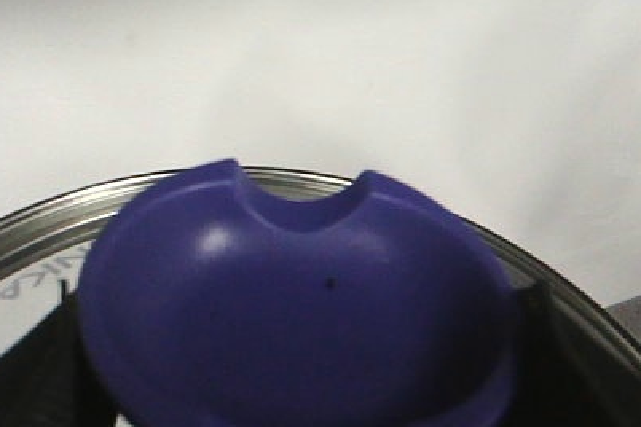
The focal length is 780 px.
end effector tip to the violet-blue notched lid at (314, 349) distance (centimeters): 0.5
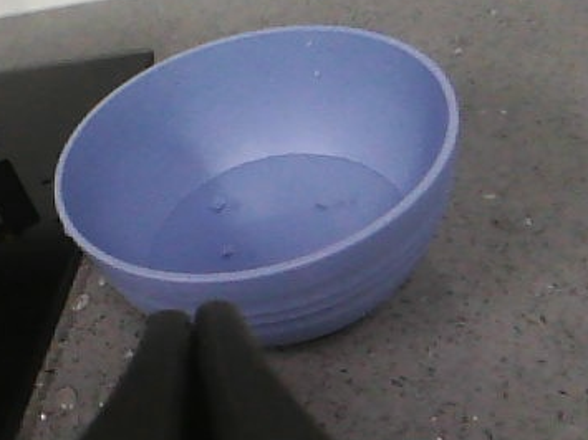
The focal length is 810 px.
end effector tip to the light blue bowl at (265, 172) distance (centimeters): 24.9
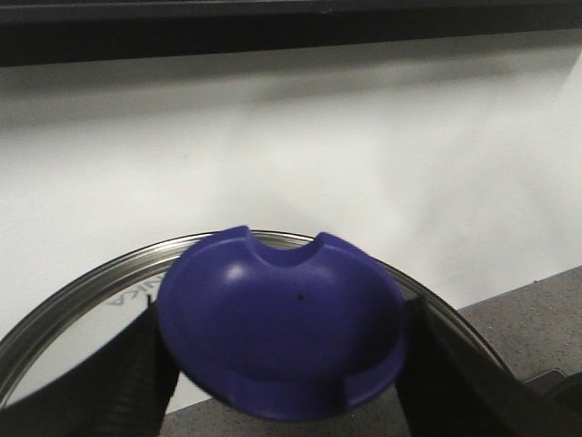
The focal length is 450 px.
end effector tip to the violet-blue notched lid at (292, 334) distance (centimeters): 0.5
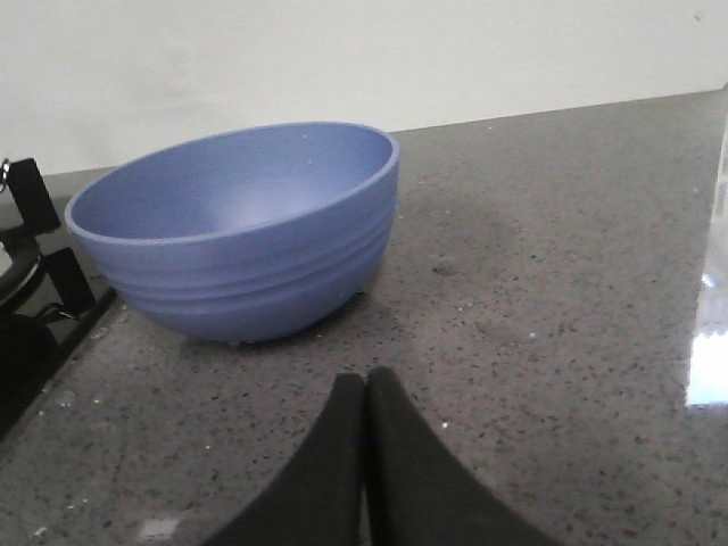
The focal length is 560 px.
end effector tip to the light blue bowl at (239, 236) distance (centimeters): 9.4
